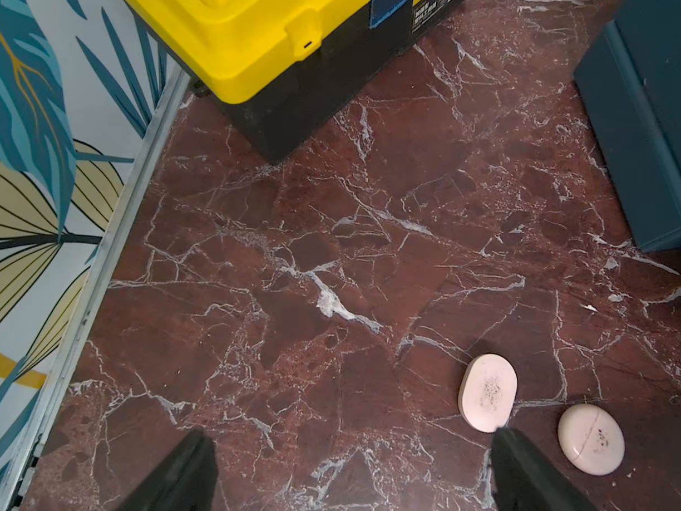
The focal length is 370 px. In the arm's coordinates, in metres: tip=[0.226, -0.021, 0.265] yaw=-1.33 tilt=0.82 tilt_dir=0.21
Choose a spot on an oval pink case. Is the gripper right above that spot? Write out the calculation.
Oval pink case: pixel (487, 392)
Going straight down, the gripper lands at: (346, 397)
Error right in the picture: about 0.118 m
Error up in the picture: about 0.004 m
Picture right, in the arm's axes = (cos(yaw), sin(yaw)) = (cos(-1.33), sin(-1.33)) = (0.238, -0.971)
Picture up, in the arm's axes = (-sin(yaw), cos(yaw)) = (0.971, 0.238)
Move = error right * picture right + error up * picture up = 0.118 * (0.238, -0.971) + 0.004 * (0.971, 0.238) = (0.032, -0.114) m
Target = tip + move = (0.226, -0.021) + (0.032, -0.114) = (0.258, -0.135) m
Distance to move = sqrt(0.032^2 + (-0.114)^2) = 0.118 m
Lined up (within 0.02 m)? 0.118 >= 0.02, so no
